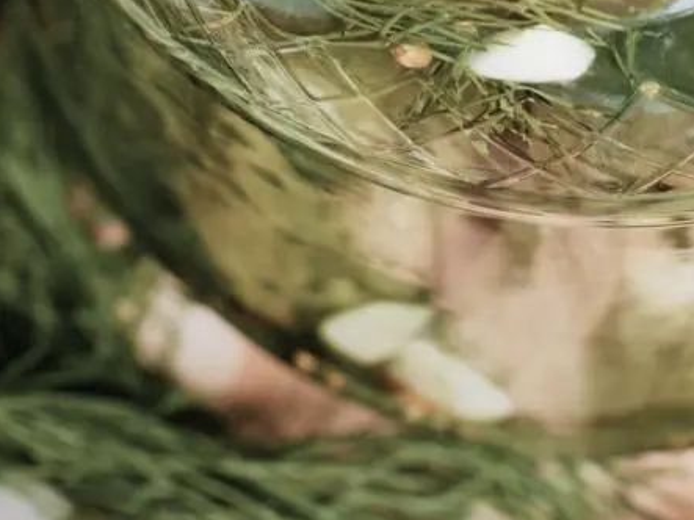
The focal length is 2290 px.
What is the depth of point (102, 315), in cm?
32.3
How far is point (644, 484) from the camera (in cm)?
32.0
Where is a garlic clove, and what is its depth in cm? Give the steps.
Location: (450, 384)
Opposite edges: (397, 357), (509, 415)
Size in the image = sqrt((509 - 397)^2 + (415 - 357)^2) = 126 px
Real size ≈ 1.7 cm
Depth = focal length * real size / size in the image = 2290 * 1.7 / 126 = 30.9 cm
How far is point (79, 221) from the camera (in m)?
0.329
